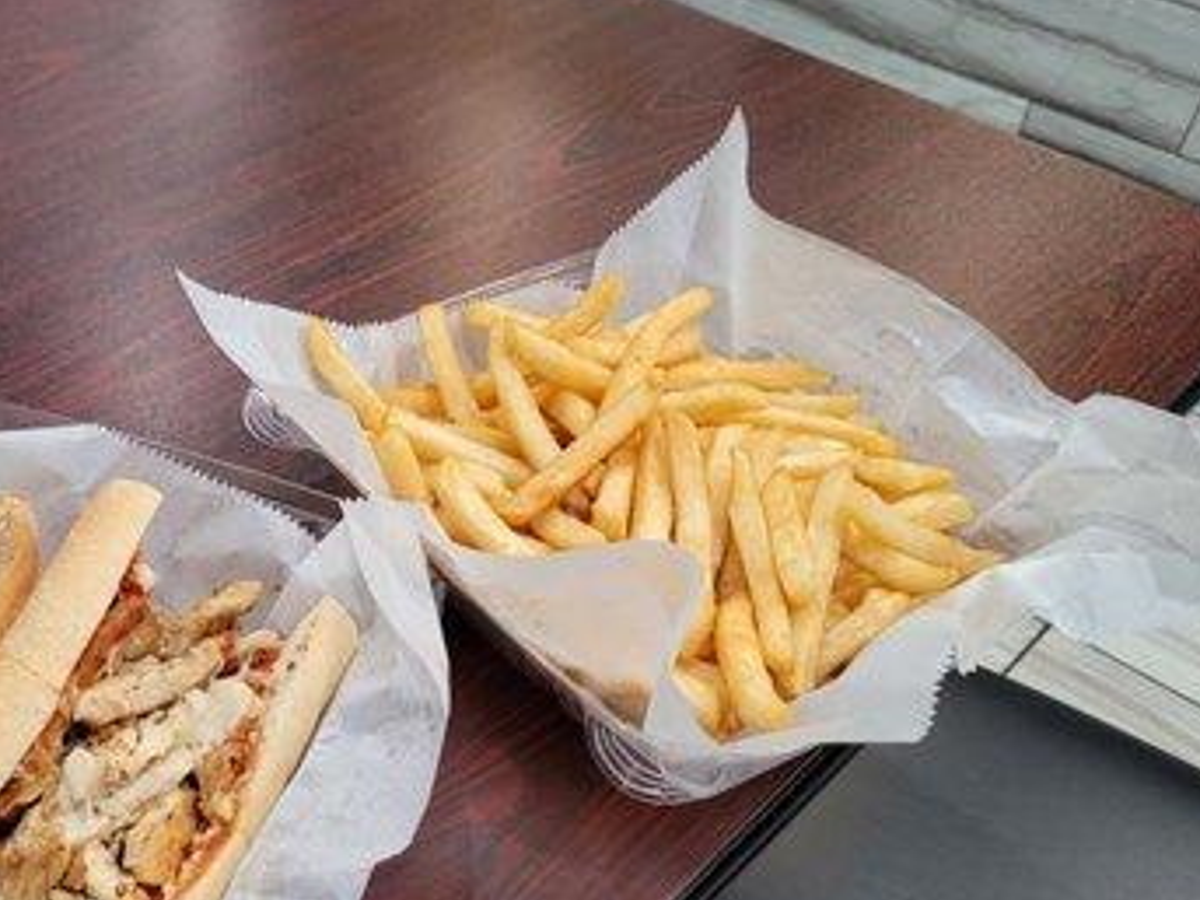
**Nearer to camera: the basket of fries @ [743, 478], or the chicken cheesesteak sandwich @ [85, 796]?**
the chicken cheesesteak sandwich

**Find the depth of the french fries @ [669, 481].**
57.9 cm

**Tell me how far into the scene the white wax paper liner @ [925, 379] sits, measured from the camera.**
65.1 cm

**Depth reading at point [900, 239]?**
74.9 cm

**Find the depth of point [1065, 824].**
66.4 cm

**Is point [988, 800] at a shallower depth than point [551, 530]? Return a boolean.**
false

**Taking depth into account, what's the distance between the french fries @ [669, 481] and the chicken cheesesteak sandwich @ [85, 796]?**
20.1 cm

